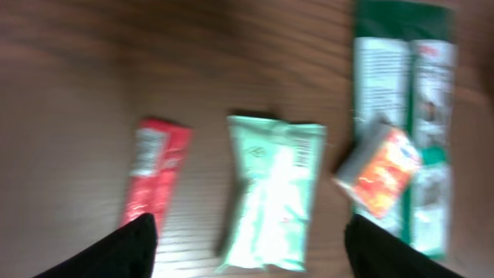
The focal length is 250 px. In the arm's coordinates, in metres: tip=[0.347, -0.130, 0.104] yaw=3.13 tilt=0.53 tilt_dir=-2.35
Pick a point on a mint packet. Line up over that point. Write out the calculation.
Mint packet: pixel (279, 147)
Spot straight below the gripper: (193, 170)
Gap right in the picture ≈ 0.063 m
Gap up in the picture ≈ 0.020 m
Picture right, in the arm's axes = (cos(yaw), sin(yaw)) = (cos(3.13), sin(3.13)) = (-1.000, 0.012)
Picture up, in the arm's axes = (-sin(yaw), cos(yaw)) = (-0.012, -1.000)
Move = gap right · picture right + gap up · picture up = 0.063 · (-1.000, 0.012) + 0.020 · (-0.012, -1.000) = (-0.063, -0.019) m
New position = tip + move = (0.347, -0.130) + (-0.063, -0.019) = (0.284, -0.149) m
Distance to move = √((-0.063)² + (-0.019)²) = 0.066 m
Lined up to begin with (within 0.02 m)? 0.066 ≥ 0.02, so no
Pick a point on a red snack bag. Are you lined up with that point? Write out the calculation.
Red snack bag: pixel (164, 137)
Spot straight below the gripper: (193, 170)
Gap right in the picture ≈ -0.022 m
Gap up in the picture ≈ 0.027 m
Picture right, in the arm's axes = (cos(yaw), sin(yaw)) = (cos(3.13), sin(3.13)) = (-1.000, 0.012)
Picture up, in the arm's axes = (-sin(yaw), cos(yaw)) = (-0.012, -1.000)
Move = gap right · picture right + gap up · picture up = -0.022 · (-1.000, 0.012) + 0.027 · (-0.012, -1.000) = (0.022, -0.027) m
New position = tip + move = (0.347, -0.130) + (0.022, -0.027) = (0.369, -0.157) m
Distance to move = √(0.022² + (-0.027)²) = 0.035 m
Lined up (within 0.02 m)? 0.035 ≥ 0.02, so no
